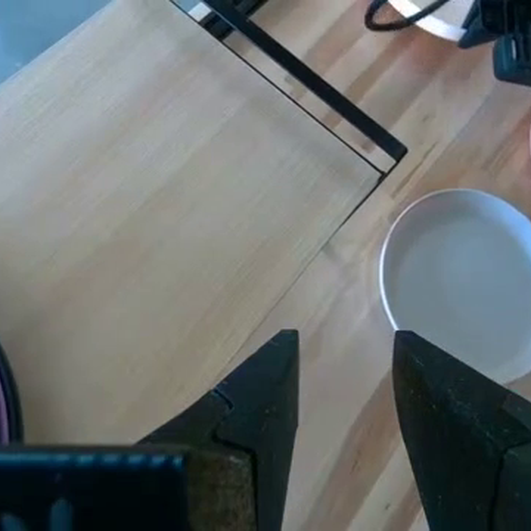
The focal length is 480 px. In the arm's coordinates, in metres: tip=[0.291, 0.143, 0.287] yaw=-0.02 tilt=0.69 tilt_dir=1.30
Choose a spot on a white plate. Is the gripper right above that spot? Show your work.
White plate: pixel (471, 275)
Where the gripper would land: (271, 394)
Gap right in the image ≈ 0.211 m
Gap up in the image ≈ 0.124 m
Image right, in the arm's axes = (cos(yaw), sin(yaw)) = (cos(-0.02), sin(-0.02)) = (1.000, -0.020)
Image up, in the arm's axes = (-sin(yaw), cos(yaw)) = (0.020, 1.000)
Move = gap right * image right + gap up * image up = 0.211 * (1.000, -0.020) + 0.124 * (0.020, 1.000) = (0.213, 0.120) m
Goal = tip + move = (0.291, 0.143) + (0.213, 0.120) = (0.504, 0.263) m
Distance to move = sqrt(0.213^2 + 0.120^2) = 0.244 m
Lined up (within 0.02 m)? 0.244 >= 0.02, so no
